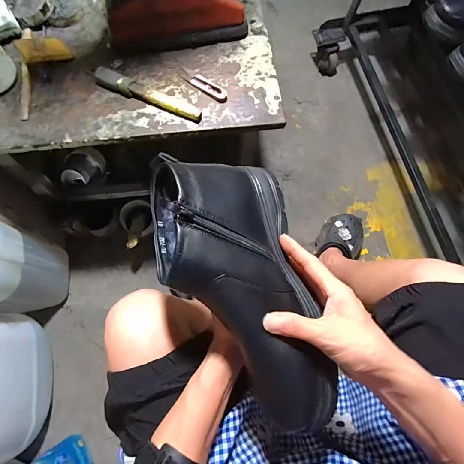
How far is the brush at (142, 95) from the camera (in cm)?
48.6
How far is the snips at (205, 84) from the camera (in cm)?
50.3
